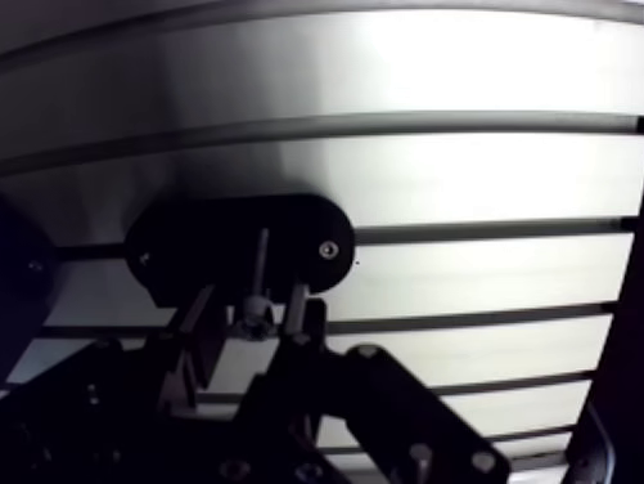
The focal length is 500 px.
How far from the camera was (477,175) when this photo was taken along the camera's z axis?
0.198 m

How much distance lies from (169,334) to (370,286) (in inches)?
4.44

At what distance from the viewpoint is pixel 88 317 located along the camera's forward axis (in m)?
0.245

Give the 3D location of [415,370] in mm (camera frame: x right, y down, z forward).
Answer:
(49, 67, 251)

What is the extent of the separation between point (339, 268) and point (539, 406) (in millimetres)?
161

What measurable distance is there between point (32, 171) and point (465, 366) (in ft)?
0.791

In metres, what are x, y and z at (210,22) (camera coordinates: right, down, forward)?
(-0.044, -0.086, 0.176)

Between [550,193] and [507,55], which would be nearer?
[507,55]

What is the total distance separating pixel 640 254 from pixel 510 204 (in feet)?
4.595

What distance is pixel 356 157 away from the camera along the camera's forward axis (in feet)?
0.647

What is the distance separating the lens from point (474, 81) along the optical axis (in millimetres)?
179

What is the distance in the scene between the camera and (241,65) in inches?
7.09

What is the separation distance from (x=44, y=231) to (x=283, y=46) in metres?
0.148

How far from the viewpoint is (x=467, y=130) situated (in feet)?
0.624

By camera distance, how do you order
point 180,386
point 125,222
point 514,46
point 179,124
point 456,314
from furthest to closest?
1. point 456,314
2. point 125,222
3. point 179,124
4. point 514,46
5. point 180,386

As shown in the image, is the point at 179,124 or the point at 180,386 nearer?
the point at 180,386

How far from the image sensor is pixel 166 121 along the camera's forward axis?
0.629ft

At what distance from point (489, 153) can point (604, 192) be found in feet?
0.201

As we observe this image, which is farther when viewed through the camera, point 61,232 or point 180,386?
point 61,232

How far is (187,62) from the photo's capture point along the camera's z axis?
0.180 metres

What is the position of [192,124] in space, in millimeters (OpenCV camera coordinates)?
(-53, -48, 192)

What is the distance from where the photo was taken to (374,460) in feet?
0.375

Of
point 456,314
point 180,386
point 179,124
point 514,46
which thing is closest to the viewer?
point 180,386
